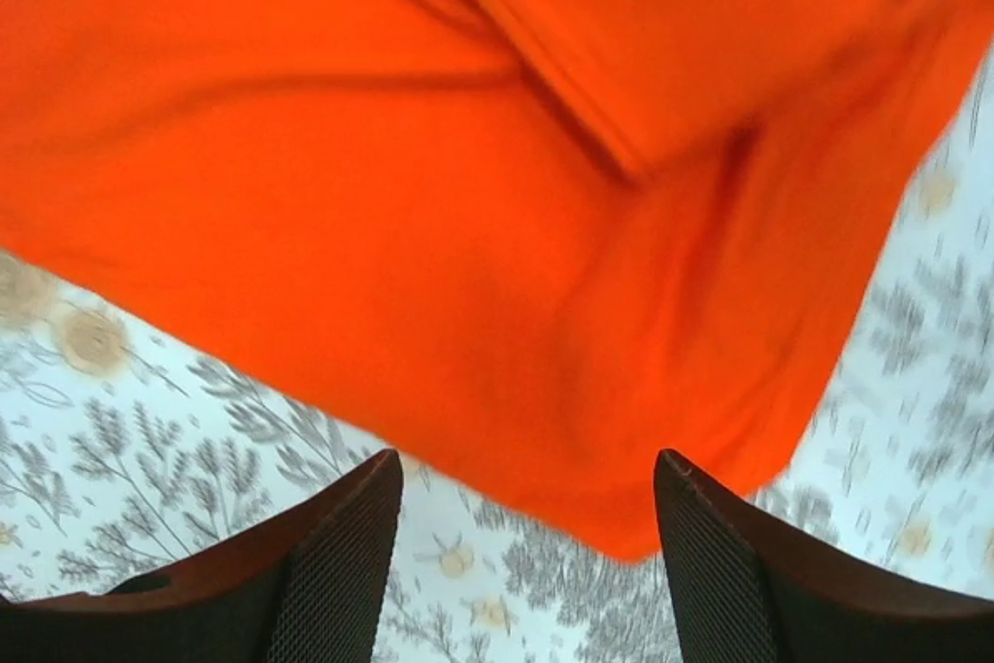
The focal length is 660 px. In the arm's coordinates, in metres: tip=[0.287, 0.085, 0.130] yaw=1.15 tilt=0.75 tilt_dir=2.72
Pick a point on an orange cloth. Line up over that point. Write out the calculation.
Orange cloth: pixel (549, 226)
Spot straight below the gripper: (532, 391)
Offset right in the image ~ 0.006 m
Offset up in the image ~ 0.064 m
Image right, in the arm's axes = (cos(yaw), sin(yaw)) = (cos(1.15), sin(1.15)) = (0.408, 0.913)
Image up, in the arm's axes = (-sin(yaw), cos(yaw)) = (-0.913, 0.408)
Move = offset right * image right + offset up * image up = 0.006 * (0.408, 0.913) + 0.064 * (-0.913, 0.408) = (-0.056, 0.032) m
Goal = tip + move = (0.287, 0.085) + (-0.056, 0.032) = (0.231, 0.117) m
Distance to move = sqrt((-0.056)**2 + 0.032**2) = 0.064 m
Lined up to begin with (within 0.02 m)? 0.064 >= 0.02, so no
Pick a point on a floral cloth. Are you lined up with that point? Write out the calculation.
Floral cloth: pixel (526, 653)
Spot straight below the gripper: (532, 391)
Offset right in the image ~ -0.004 m
Offset up in the image ~ -0.117 m
Image right, in the arm's axes = (cos(yaw), sin(yaw)) = (cos(1.15), sin(1.15)) = (0.408, 0.913)
Image up, in the arm's axes = (-sin(yaw), cos(yaw)) = (-0.913, 0.408)
Move = offset right * image right + offset up * image up = -0.004 * (0.408, 0.913) + (-0.117) * (-0.913, 0.408) = (0.105, -0.051) m
Goal = tip + move = (0.287, 0.085) + (0.105, -0.051) = (0.392, 0.034) m
Distance to move = sqrt(0.105**2 + (-0.051)**2) = 0.117 m
Lined up (within 0.02 m)? 0.117 >= 0.02, so no
